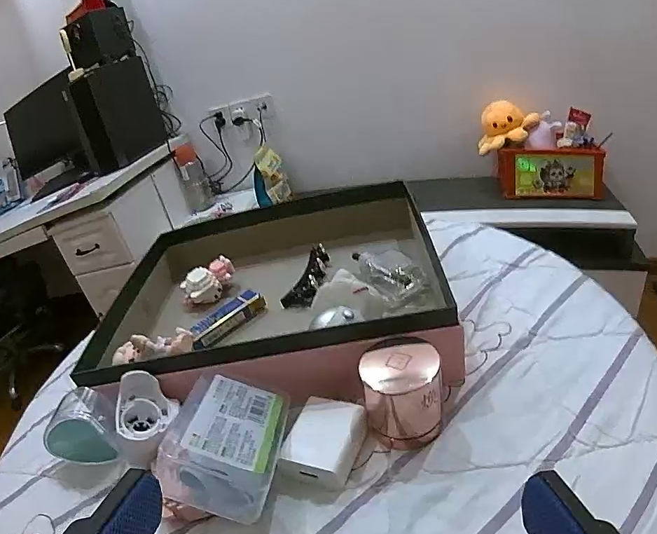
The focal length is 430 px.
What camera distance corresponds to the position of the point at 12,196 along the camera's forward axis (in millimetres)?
1830

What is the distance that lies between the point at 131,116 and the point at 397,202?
4.094ft

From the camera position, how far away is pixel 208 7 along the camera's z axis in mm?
1294

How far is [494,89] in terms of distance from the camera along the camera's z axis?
4.127 ft

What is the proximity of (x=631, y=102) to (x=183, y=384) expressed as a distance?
155.3 cm

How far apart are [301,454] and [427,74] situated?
4.392 feet

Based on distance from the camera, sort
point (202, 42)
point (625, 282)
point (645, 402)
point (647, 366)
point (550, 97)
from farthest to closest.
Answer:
point (202, 42) > point (550, 97) > point (625, 282) > point (647, 366) > point (645, 402)

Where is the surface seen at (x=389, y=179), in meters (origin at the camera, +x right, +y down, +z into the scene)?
(0.210, -0.315, 1.505)

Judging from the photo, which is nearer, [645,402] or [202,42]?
[645,402]

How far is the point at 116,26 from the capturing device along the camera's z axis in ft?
4.008

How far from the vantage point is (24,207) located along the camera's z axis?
1.607 m

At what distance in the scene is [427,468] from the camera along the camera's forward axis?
0.708ft

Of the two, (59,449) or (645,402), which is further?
(59,449)

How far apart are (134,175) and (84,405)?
1.176 metres

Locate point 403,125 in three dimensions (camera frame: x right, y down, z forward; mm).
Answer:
(247, -484, 1398)

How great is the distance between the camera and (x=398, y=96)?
4.424 feet

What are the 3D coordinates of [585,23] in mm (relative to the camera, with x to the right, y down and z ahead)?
(790, -833, 1048)

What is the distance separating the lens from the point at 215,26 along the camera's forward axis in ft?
4.363

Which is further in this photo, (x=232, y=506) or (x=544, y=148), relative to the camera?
(x=544, y=148)

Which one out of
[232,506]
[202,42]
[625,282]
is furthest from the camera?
[202,42]

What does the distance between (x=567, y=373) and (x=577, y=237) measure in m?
1.003

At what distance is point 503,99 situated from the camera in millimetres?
1267

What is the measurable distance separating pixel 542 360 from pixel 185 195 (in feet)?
4.872
